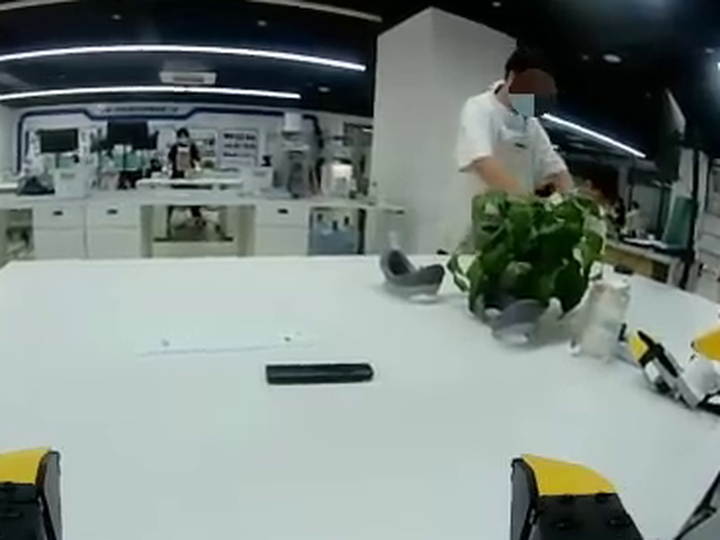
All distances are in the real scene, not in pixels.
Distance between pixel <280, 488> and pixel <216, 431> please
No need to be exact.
About 111 millimetres.
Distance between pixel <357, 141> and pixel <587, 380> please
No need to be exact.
About 5044 millimetres.
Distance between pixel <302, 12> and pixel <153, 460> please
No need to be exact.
About 3905 millimetres.
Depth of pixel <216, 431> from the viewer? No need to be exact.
About 407 millimetres.
